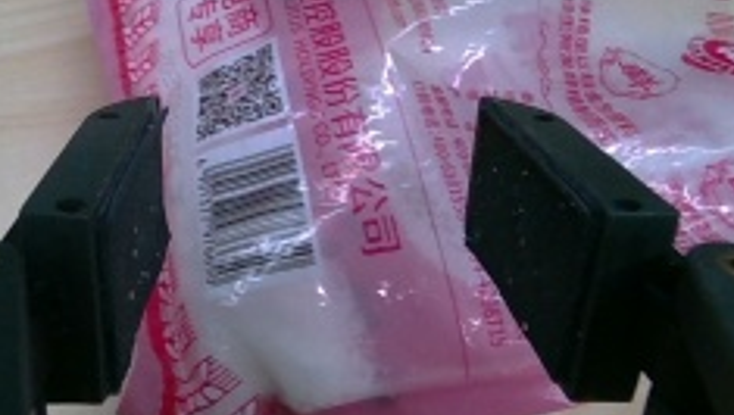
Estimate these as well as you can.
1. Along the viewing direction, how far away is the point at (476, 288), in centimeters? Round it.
Looks like 14 cm.
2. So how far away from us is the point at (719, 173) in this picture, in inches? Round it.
Estimated at 6 in.
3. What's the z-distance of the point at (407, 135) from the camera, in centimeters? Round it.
15 cm.
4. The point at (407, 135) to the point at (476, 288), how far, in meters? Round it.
Best guess: 0.03 m.
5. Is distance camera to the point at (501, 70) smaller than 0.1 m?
no
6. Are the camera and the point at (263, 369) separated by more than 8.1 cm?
yes
